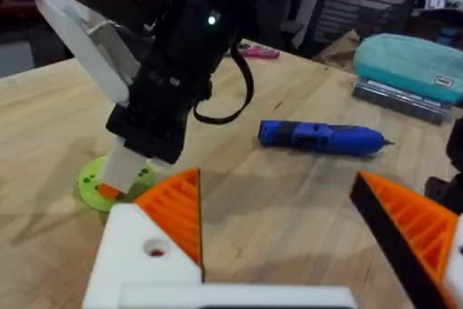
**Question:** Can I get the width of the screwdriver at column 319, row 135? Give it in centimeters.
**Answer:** About 4.8 cm across.

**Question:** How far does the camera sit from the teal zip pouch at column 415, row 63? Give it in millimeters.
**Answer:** Depth: 702 mm.

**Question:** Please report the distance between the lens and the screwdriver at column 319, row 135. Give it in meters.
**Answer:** Looks like 0.520 m.

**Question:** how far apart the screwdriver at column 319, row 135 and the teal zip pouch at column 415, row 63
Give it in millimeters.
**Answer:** 366 mm

